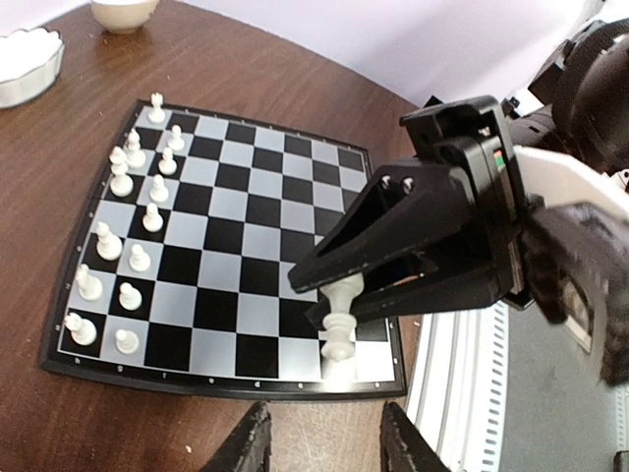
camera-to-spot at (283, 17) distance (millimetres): 502
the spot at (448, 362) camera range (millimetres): 294
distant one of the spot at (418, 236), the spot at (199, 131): spot at (199, 131)
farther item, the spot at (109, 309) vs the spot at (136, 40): spot at (136, 40)
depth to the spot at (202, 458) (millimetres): 184
